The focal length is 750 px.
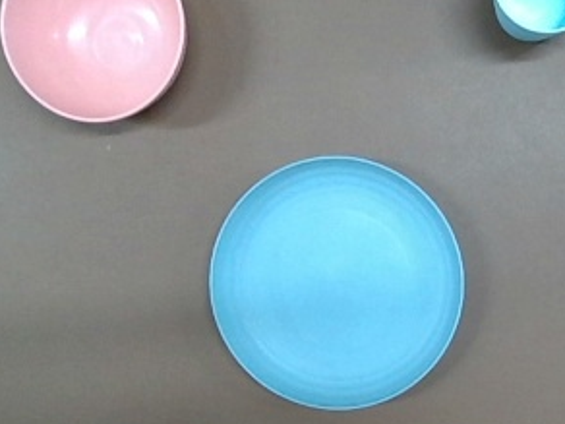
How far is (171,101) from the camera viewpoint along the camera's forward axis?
0.630 m

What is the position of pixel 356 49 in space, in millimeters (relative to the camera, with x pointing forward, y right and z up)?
(599, 60, 126)

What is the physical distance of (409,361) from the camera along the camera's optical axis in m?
0.584

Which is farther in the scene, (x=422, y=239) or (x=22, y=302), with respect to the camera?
(x=22, y=302)

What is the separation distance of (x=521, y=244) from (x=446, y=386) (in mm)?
130

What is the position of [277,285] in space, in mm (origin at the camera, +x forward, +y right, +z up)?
(613, -3, -60)

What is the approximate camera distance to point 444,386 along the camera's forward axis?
59.0 centimetres

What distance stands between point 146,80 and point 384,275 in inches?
9.53

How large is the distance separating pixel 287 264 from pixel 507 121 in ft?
0.684

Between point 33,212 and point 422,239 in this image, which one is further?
point 33,212

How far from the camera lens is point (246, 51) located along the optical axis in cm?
61.6

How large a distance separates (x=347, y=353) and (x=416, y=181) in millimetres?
150

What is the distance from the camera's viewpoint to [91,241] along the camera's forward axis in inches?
25.40

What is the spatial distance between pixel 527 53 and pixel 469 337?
227 mm

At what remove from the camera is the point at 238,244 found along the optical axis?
0.609 meters

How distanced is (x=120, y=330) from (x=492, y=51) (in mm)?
376

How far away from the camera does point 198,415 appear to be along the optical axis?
2.068 feet

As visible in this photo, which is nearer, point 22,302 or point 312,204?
point 312,204

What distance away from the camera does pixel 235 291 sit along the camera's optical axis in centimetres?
61.1

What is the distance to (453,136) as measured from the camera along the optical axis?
0.586 m

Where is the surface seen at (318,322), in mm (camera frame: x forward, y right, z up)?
(607, 30, -90)
